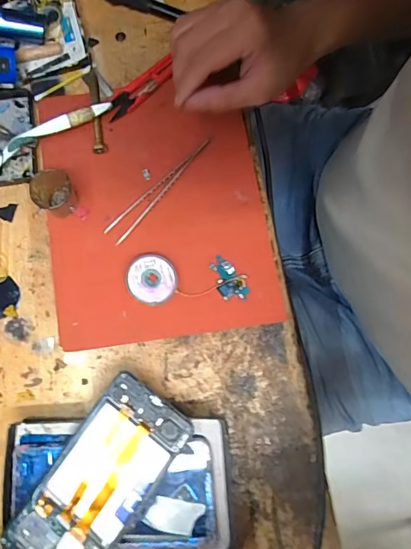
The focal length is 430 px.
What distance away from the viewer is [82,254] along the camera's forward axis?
1.291 feet

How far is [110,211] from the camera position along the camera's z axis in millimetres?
400

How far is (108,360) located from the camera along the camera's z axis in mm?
389

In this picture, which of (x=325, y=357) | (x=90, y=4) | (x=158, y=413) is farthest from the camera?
(x=325, y=357)

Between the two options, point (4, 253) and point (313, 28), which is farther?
point (4, 253)

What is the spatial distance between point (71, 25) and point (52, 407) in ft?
1.258

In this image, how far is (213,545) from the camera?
1.154 feet

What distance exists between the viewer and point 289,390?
0.397 m

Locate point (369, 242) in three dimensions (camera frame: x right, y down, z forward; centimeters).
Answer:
(13.6, -3.1, 39.6)

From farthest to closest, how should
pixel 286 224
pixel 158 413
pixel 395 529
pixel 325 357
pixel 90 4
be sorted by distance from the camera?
pixel 395 529
pixel 286 224
pixel 325 357
pixel 90 4
pixel 158 413

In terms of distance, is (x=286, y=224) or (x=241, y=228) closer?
(x=241, y=228)

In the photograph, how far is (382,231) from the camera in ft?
1.235

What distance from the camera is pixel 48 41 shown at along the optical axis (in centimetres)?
41.4

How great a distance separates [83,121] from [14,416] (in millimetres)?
278

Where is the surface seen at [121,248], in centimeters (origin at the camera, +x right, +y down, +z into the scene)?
(-8.1, -2.6, 39.4)

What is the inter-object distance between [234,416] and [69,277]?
189 millimetres

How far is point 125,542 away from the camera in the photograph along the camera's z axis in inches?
13.59

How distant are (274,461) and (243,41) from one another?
340 millimetres

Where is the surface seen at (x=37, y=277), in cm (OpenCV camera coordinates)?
(-16.3, 0.1, 39.3)

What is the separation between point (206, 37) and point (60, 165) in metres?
0.181

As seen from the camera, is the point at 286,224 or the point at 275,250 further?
the point at 286,224

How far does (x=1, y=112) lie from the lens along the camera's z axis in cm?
40.5

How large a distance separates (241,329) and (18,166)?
0.875 feet
